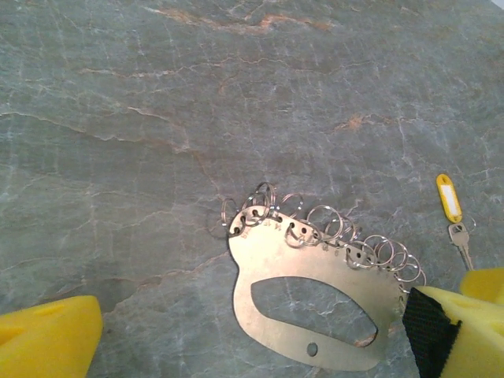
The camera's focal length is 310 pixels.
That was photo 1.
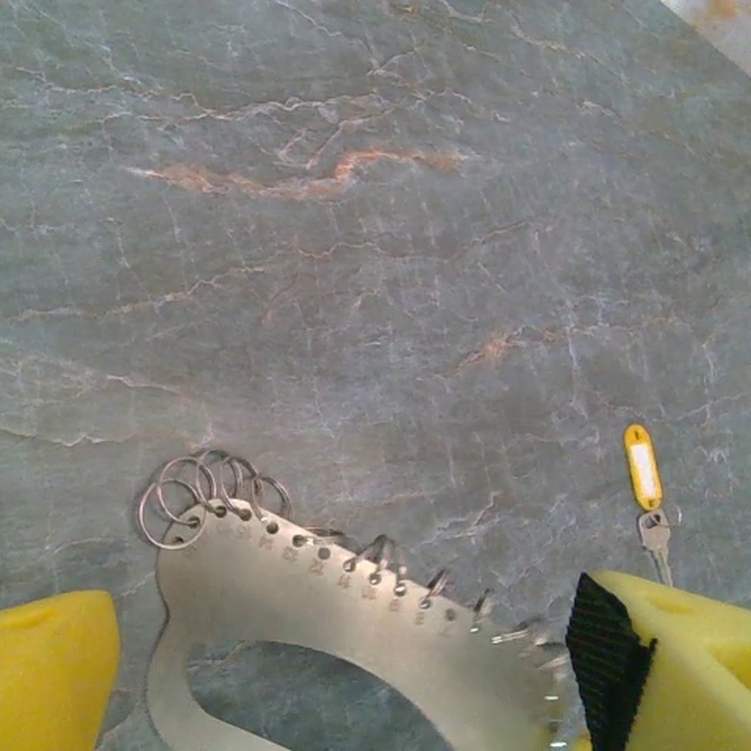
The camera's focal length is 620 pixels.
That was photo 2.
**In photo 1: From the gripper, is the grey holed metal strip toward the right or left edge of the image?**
Right

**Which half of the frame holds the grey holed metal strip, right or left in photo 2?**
Left

